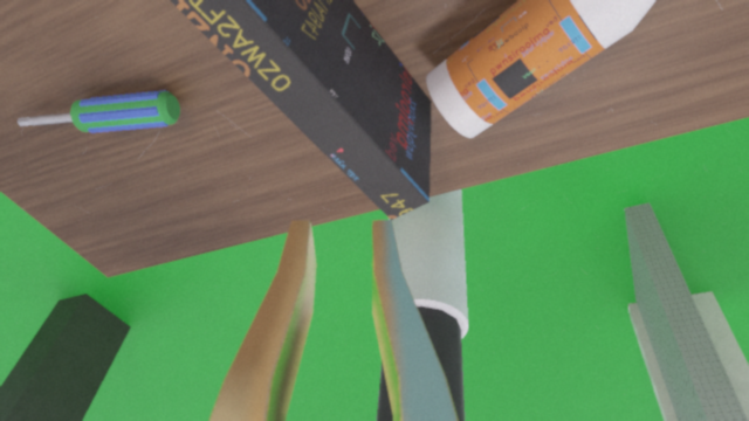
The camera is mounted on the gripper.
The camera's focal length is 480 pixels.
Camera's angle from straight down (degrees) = 45
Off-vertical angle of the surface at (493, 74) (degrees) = 63
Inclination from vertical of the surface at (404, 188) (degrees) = 89
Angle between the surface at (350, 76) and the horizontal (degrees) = 90
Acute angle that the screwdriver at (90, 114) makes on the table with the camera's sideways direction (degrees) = 9
